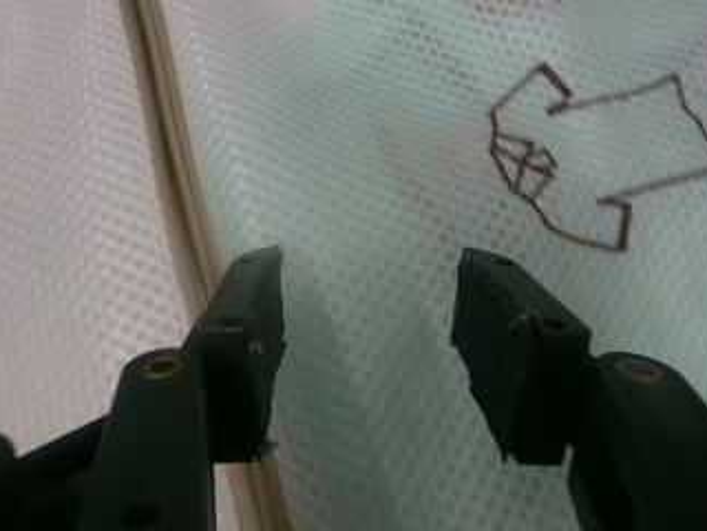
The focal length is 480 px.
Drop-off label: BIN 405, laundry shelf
Distance from camera to the zipper at pixel (175, 189): does it exceed 200 mm?
Answer: no
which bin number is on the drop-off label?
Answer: Bin 405
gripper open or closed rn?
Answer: It's open, with a clear gap between the two black jaws.
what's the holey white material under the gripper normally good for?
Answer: Mesh fabric like this is normally used where air or water needs to pass through, such as in laundry bags.
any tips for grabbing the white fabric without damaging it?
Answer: Pinch a loose fold gently and lift slowly so the jaw edges don't snag the holes.
